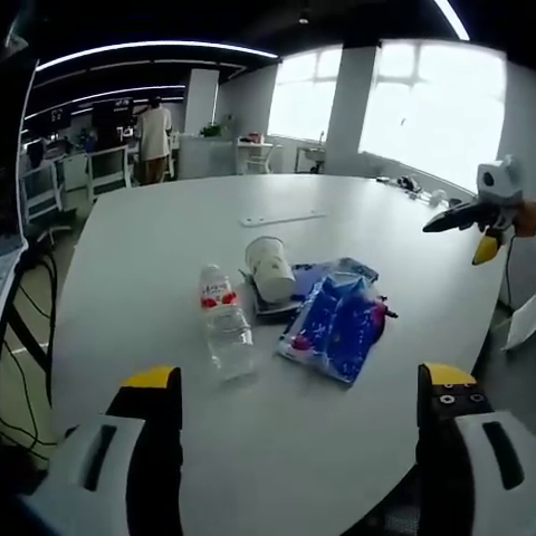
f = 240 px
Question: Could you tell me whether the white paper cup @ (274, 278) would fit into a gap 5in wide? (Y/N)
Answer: Y

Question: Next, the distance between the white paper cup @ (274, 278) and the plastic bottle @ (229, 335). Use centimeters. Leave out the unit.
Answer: 10.1

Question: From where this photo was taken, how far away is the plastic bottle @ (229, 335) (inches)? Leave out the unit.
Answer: 9.5

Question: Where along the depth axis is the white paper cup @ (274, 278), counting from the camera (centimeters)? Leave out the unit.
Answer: 31.1

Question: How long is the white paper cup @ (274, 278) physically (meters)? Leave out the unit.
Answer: 0.100

